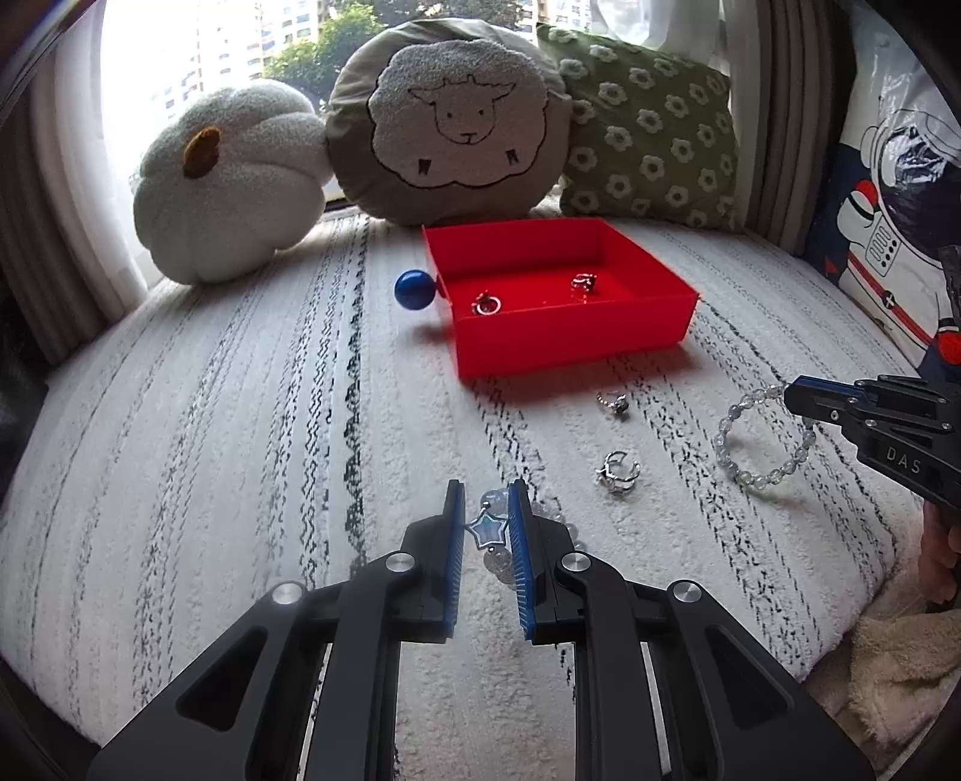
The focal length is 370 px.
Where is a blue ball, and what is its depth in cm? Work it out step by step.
Position in the image: (414, 290)
Edges: (400, 275), (430, 305)
Span in pixels = √((430 − 400)² + (305 − 275)²) = 42 px
Physical span ≈ 3.4 cm
Depth = focal length × physical span ÷ span in pixels = 370 × 3.4 ÷ 42 = 30.0 cm
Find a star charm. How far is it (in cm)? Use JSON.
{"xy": [485, 531], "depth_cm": 12.0}
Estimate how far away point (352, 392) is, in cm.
25.6
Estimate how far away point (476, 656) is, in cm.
13.5
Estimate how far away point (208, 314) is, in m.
0.36
